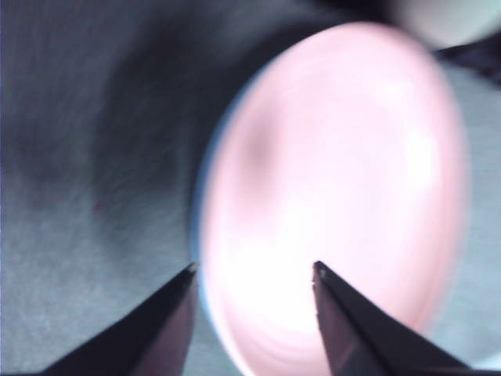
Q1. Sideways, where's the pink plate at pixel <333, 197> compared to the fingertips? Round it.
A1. Right by 0.05 meters

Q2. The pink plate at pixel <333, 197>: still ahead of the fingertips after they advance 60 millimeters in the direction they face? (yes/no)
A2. Yes

